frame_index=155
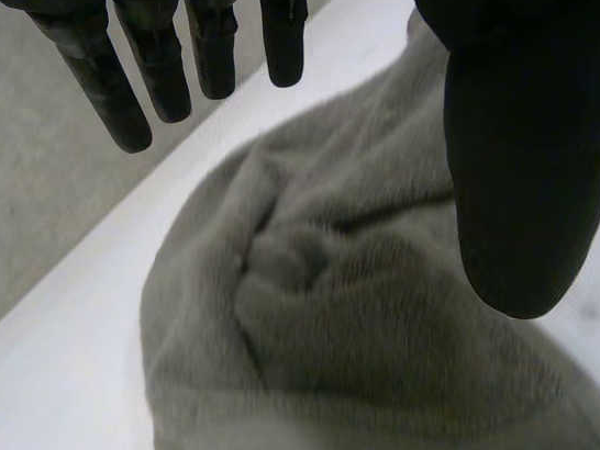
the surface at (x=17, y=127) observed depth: 61.1 centimetres
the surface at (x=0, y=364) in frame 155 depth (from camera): 55.5 centimetres
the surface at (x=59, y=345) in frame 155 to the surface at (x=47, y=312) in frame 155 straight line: 8.5 centimetres
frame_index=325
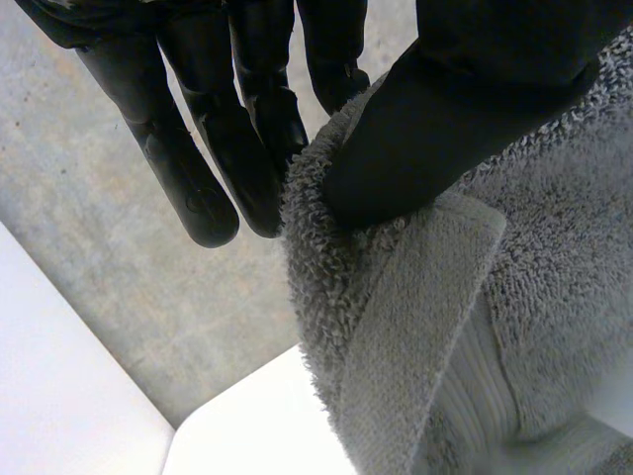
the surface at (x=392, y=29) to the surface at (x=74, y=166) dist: 57.3 centimetres
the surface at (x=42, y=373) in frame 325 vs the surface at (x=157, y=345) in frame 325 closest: the surface at (x=42, y=373) in frame 325
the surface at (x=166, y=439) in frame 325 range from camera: 67.1 centimetres
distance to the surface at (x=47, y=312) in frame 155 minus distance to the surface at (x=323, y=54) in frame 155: -13.9 centimetres
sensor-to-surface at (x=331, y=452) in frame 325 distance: 50.4 centimetres
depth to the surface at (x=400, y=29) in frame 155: 66.4 centimetres
